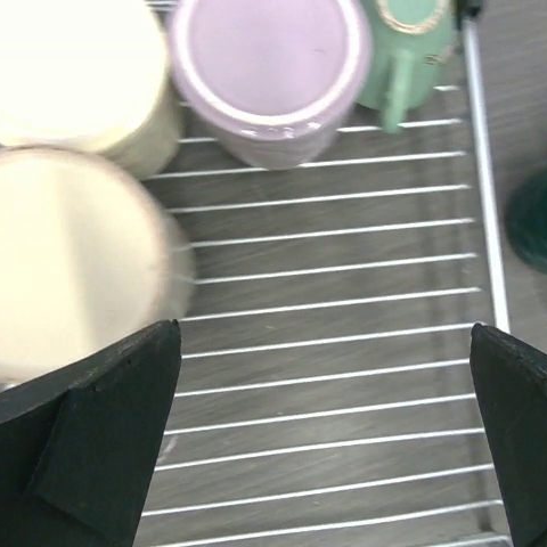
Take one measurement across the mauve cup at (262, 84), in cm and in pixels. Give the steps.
True size: about 9.3 cm
Opposite edges: (177, 84), (362, 84)
Size in pixels = 362 - 177 = 185 px
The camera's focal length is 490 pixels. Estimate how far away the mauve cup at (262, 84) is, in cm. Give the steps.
Distance from the camera = focal length * true size / size in pixels = 490 * 9.3 / 185 = 24.6 cm
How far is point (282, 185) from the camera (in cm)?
37.2
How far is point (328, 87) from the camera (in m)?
0.248
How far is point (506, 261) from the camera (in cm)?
38.4
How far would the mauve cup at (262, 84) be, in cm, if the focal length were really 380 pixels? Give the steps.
Distance from the camera = focal length * true size / size in pixels = 380 * 9.3 / 185 = 19.1 cm
